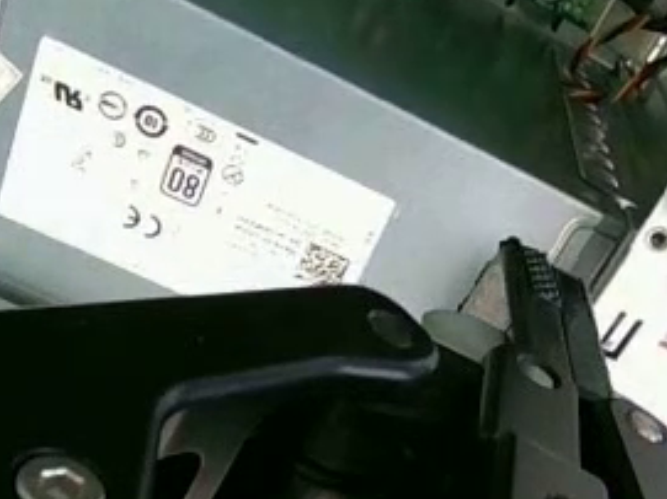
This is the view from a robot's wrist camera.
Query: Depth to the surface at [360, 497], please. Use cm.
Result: 10.8 centimetres
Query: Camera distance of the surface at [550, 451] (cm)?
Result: 10.1 centimetres
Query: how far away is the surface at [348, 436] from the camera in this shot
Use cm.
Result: 10.8 centimetres
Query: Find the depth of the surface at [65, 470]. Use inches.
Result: 3.0 inches
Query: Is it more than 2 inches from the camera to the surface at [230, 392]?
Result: yes
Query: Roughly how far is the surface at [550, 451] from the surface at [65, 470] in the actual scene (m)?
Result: 0.050 metres
